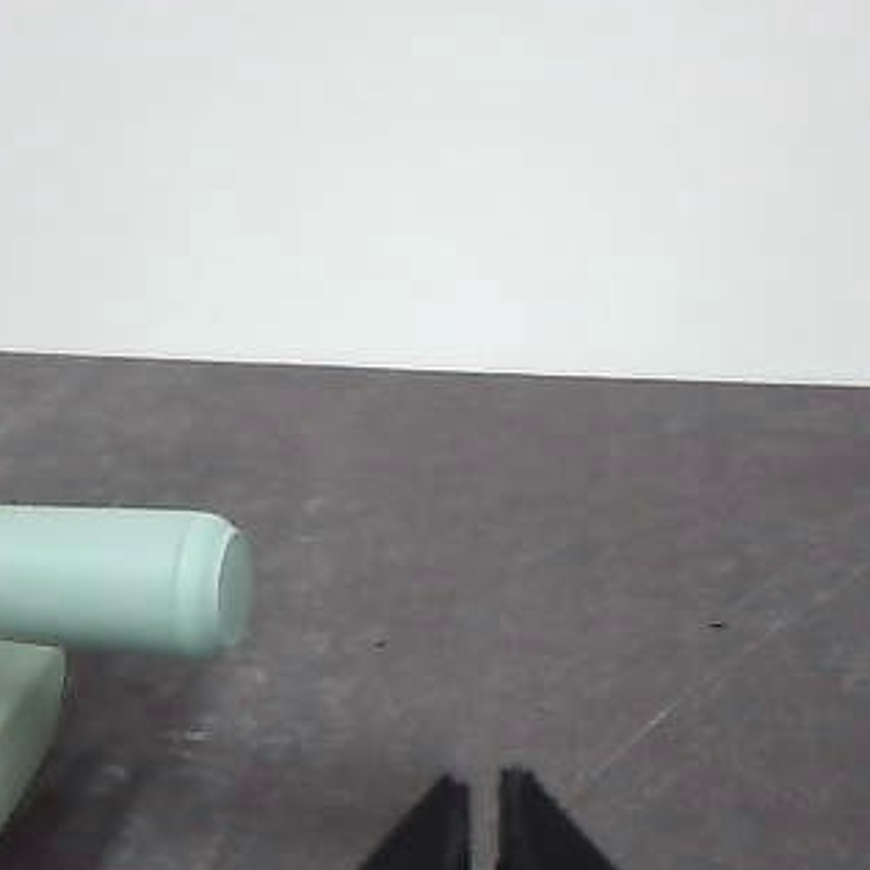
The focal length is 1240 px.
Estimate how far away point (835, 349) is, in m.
0.722
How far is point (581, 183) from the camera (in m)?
0.688
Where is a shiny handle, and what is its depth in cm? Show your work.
Location: (139, 578)
Endpoints: (32, 640), (39, 510)
Span in the image = sqrt((39 - 32)^2 + (640 - 510)^2) = 130 px
Physical span ≈ 2.7 cm
Depth = focal length * physical span / span in the image = 1240 * 2.7 / 130 = 25.8 cm
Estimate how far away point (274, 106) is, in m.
0.677
